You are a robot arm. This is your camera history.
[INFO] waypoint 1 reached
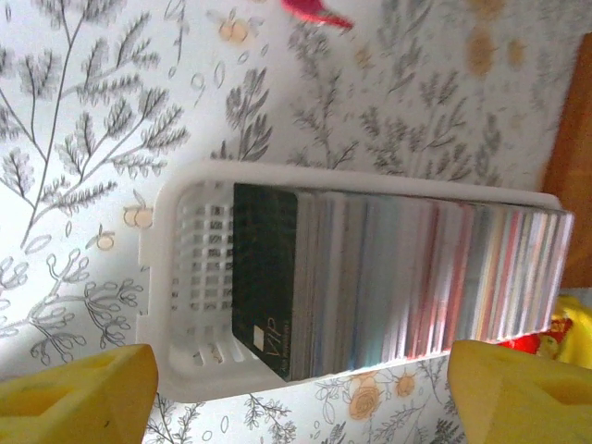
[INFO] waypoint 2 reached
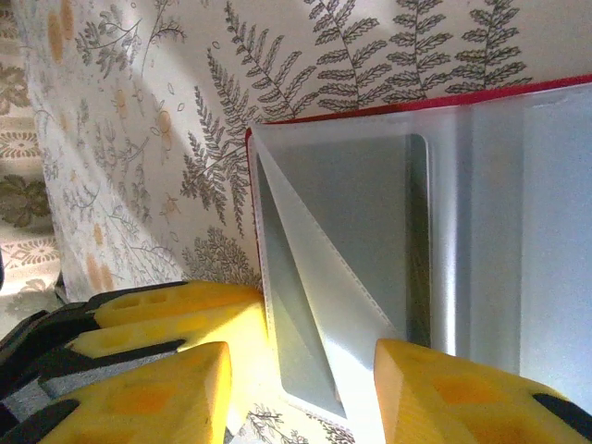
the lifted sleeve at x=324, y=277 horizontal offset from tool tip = 7 millimetres right.
